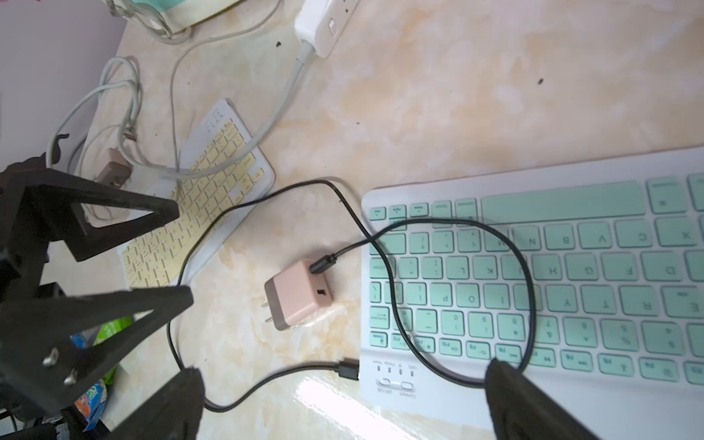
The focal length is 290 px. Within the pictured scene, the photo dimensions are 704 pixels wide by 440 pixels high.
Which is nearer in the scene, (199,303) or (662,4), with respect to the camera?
(662,4)

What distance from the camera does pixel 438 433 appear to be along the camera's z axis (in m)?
0.195

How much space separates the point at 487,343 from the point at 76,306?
0.230 m

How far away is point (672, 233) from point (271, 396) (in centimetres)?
29.6

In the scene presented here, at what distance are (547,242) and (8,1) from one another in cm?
81.2

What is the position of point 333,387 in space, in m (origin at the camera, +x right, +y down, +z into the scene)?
(-0.015, 0.123, 0.231)

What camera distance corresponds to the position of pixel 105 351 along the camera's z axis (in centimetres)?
16.1

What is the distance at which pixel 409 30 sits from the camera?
270mm

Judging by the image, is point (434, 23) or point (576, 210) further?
point (434, 23)

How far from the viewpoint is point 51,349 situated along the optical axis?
13.4 centimetres

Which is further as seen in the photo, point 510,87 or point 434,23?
point 434,23

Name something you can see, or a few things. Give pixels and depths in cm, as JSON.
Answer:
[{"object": "white wireless keyboard", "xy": [567, 272], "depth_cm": 18.3}, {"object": "pink charger", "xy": [298, 294], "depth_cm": 23.2}]

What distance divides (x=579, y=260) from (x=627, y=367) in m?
0.056

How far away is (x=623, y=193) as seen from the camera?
181 millimetres

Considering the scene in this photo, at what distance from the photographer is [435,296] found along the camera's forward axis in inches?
8.26

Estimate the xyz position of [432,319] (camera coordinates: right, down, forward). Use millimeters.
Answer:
(56, 65, 208)

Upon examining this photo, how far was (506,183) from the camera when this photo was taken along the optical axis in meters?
0.208

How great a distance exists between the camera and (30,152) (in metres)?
0.506
